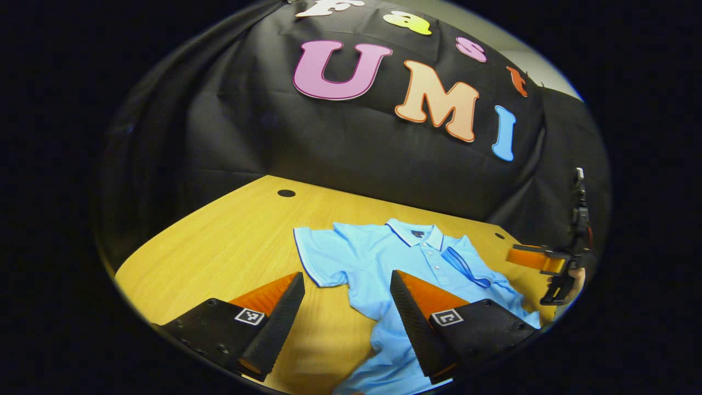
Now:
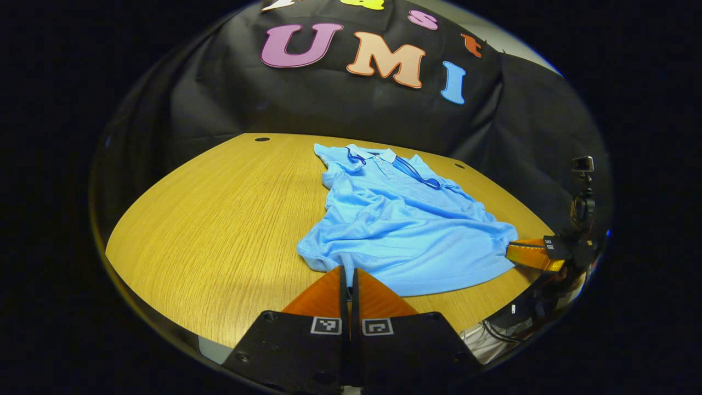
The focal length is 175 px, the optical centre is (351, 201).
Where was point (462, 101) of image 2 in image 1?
[511, 157]
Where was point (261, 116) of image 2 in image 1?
[287, 158]
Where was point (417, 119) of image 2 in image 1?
[464, 180]
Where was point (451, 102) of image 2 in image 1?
[501, 159]
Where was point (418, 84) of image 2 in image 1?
[470, 137]
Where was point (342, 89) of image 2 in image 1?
[386, 136]
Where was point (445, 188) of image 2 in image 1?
[493, 284]
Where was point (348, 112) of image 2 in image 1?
[390, 168]
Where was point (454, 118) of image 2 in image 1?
[501, 178]
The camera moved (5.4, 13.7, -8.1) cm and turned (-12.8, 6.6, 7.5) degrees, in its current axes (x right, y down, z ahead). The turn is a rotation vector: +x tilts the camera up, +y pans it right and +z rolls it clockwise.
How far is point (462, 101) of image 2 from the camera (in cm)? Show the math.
Match in image 1: (511, 157)
Lens distortion: too large to triangulate
Depth ≈ 59.6 cm
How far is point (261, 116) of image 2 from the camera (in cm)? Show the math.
Match in image 1: (287, 158)
Lens distortion: too large to triangulate
Depth ≈ 57.0 cm
